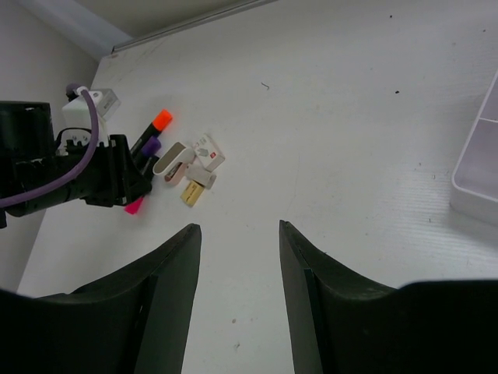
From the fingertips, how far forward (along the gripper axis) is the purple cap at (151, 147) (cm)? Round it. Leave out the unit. 31
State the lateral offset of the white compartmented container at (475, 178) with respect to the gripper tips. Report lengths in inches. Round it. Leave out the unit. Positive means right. 8
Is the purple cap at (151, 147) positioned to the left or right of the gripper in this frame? left
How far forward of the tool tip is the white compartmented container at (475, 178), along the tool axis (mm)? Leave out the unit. 104
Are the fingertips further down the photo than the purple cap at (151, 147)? yes
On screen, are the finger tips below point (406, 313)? no
